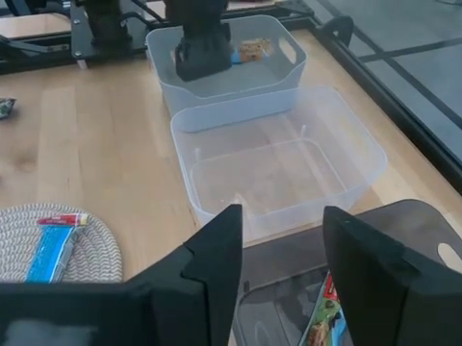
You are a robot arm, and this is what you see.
Measured from the fingertips in the gripper frame, the green-red bar near (321,317) lies 4.6 centimetres to the right, 14.8 centimetres down and 10.5 centimetres forward.
